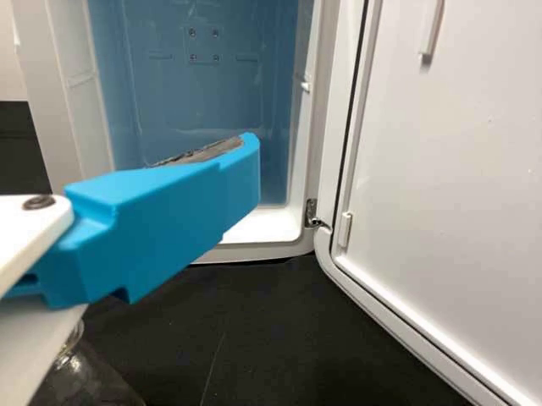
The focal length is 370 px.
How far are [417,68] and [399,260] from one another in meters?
0.14

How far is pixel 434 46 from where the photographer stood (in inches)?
9.23

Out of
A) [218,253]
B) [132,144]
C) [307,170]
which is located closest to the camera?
[307,170]

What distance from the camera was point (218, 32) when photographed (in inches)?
18.72

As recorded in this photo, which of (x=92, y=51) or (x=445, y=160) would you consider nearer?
(x=445, y=160)

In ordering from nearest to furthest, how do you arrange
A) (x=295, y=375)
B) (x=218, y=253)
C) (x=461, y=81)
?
1. (x=461, y=81)
2. (x=295, y=375)
3. (x=218, y=253)

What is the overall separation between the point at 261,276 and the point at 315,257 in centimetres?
6.6

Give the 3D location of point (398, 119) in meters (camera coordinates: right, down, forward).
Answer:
(0.095, -0.061, 0.269)

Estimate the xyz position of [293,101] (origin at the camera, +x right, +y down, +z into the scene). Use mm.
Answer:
(28, -111, 401)

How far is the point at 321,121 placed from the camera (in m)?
0.34

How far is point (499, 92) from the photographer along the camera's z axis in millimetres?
208

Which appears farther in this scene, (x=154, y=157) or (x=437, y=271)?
(x=154, y=157)

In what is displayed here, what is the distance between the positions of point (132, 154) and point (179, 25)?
0.17 metres

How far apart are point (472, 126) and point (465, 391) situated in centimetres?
18.7

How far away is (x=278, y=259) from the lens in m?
0.41

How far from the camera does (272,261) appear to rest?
15.93 inches

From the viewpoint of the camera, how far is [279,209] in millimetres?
453

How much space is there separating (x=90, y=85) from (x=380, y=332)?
35.0 centimetres

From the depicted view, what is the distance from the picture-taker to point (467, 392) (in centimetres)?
26.6

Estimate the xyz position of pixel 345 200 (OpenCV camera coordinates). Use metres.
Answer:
(0.070, -0.002, 0.331)

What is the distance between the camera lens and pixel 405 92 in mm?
259

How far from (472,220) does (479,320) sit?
69 millimetres
